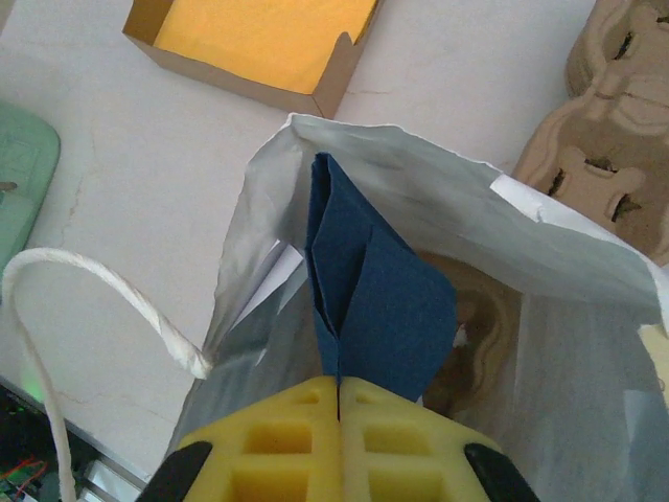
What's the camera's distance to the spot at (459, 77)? Close to 363mm.
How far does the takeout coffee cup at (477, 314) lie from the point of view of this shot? It's roughly 306mm from the lens.
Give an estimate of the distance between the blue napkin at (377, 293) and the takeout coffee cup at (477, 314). Just about 217mm.
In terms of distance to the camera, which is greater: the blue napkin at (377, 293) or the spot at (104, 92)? The spot at (104, 92) is the farther one.
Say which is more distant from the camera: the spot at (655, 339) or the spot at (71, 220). The spot at (71, 220) is more distant.
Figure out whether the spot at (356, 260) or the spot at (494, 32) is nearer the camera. Going with the spot at (356, 260).
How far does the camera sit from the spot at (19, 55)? Estimated at 480mm.
